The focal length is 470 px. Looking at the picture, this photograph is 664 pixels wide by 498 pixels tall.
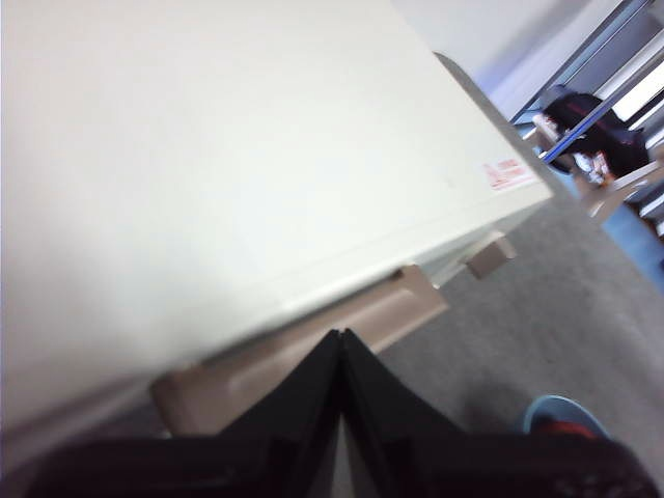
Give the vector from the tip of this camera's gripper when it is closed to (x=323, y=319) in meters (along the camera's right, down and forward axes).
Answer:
(-0.008, -0.001, 0.068)

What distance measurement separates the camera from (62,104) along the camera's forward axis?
0.178 metres

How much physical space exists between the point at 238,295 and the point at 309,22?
0.210m

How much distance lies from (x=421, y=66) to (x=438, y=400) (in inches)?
11.43

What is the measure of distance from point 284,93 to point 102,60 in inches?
3.33

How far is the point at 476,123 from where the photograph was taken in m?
0.328

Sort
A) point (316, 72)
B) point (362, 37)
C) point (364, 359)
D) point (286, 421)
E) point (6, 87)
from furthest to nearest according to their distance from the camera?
point (362, 37) → point (316, 72) → point (6, 87) → point (364, 359) → point (286, 421)

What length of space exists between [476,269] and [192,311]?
23.8 cm

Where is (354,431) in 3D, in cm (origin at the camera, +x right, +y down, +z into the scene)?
(0.3, 4.0, 10.3)

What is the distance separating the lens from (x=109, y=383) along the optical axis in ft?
0.446

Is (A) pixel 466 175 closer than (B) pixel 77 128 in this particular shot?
No

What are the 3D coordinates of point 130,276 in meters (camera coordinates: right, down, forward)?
(-0.067, 0.009, 0.151)

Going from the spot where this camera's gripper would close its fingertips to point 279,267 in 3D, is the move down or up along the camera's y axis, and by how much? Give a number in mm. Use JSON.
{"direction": "up", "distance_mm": 23}

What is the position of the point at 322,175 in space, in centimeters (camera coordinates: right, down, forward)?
(-0.8, -3.5, 22.3)

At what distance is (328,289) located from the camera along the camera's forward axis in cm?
18.8

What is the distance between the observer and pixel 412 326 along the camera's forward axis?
0.210m

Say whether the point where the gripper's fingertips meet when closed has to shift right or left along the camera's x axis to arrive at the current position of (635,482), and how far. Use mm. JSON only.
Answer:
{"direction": "right", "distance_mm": 31}

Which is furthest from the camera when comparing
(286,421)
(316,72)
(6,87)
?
(316,72)

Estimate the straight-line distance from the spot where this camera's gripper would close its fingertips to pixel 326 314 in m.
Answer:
0.070

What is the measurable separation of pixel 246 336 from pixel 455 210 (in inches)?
5.70

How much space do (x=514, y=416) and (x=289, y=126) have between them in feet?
1.261

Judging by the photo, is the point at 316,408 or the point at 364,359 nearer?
the point at 316,408

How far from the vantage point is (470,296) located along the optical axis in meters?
0.546

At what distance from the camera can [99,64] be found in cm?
19.9

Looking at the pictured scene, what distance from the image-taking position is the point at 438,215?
249 mm

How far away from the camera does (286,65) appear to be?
260 mm

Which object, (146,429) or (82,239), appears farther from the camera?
(146,429)
